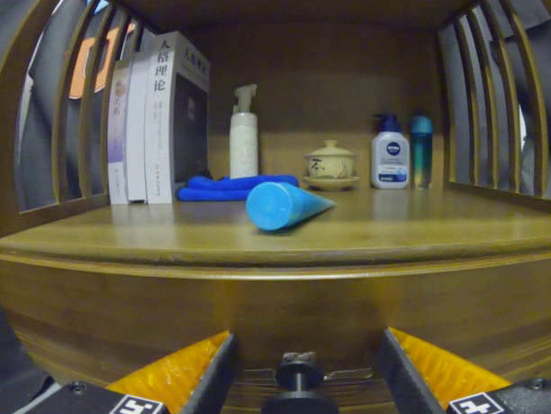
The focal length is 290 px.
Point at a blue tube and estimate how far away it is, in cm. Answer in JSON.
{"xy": [284, 205], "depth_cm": 17.0}
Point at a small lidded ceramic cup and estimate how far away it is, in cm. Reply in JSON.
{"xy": [329, 162], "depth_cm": 39.2}
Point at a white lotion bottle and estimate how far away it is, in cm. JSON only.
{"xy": [390, 155], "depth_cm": 42.7}
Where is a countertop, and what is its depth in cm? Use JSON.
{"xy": [447, 232], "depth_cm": 16.7}
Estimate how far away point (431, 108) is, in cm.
44.6
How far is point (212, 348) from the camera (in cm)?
12.0
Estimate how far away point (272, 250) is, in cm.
14.0
